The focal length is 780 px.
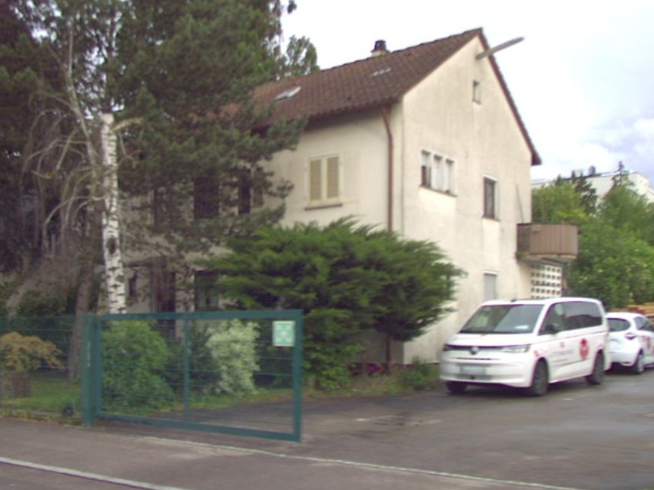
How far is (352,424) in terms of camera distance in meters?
11.3

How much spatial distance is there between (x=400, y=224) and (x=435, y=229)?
5.79 ft

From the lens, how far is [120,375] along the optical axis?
12.4m

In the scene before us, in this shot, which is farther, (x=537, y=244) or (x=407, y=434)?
(x=537, y=244)

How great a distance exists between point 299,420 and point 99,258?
695 centimetres

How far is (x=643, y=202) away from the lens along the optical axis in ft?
135

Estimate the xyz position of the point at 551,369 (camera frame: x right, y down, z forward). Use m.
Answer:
(4.33, 2.38, 15.67)

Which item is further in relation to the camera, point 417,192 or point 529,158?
point 529,158

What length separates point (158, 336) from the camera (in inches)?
503

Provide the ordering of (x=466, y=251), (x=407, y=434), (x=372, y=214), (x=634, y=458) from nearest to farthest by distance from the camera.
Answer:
1. (x=634, y=458)
2. (x=407, y=434)
3. (x=372, y=214)
4. (x=466, y=251)

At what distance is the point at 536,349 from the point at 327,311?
13.3ft

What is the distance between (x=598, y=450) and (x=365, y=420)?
3.67 meters

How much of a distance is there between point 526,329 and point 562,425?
4.66 meters

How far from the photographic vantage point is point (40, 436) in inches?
425

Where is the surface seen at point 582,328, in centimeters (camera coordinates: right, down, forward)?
(531, 176, 1711)

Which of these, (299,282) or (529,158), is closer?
(299,282)

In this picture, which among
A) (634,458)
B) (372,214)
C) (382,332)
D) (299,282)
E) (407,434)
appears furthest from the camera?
(372,214)

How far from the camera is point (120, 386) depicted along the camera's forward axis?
40.3 feet

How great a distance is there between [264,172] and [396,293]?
24.3 feet

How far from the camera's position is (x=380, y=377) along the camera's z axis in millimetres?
16464

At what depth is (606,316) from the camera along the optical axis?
18.5 meters

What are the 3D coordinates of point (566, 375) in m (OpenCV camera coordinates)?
(4.82, 2.60, 16.37)

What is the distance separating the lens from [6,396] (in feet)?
47.7
